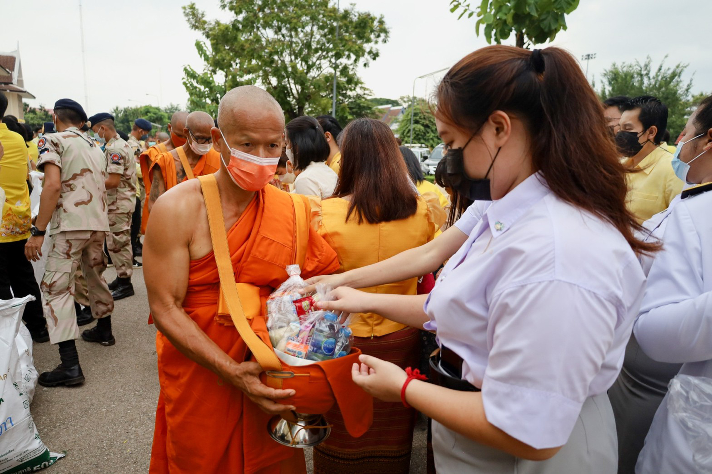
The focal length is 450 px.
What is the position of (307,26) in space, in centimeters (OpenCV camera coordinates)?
(-186, -802, 1697)

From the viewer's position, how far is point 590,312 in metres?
0.96

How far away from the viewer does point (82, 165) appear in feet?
13.8

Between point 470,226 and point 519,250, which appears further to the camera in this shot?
point 470,226

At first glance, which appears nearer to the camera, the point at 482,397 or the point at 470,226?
the point at 482,397

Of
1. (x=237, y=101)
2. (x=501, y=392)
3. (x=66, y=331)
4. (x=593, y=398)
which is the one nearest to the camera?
(x=501, y=392)

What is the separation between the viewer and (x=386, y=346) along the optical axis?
8.67 feet

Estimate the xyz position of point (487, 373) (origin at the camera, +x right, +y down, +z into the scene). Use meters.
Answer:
(0.31, 0.32, 1.05)

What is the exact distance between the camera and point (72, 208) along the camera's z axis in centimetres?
414

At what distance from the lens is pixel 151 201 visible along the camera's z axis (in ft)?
16.4

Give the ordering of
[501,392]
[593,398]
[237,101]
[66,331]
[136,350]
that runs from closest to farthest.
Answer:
[501,392], [593,398], [237,101], [66,331], [136,350]

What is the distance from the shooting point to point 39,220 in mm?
4004

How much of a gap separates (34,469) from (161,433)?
4.36 feet

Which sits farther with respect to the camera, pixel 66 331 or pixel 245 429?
pixel 66 331

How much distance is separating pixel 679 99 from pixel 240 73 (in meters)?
27.4

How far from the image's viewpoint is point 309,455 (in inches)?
129

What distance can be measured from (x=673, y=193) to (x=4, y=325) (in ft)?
16.1

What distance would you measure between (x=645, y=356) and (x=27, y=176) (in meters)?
6.21

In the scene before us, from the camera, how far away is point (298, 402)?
165cm

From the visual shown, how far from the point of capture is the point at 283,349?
1689mm

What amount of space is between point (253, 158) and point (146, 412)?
2636mm

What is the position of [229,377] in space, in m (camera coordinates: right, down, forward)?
(-0.51, 0.57, 1.81)

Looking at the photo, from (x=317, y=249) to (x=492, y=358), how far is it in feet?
4.35
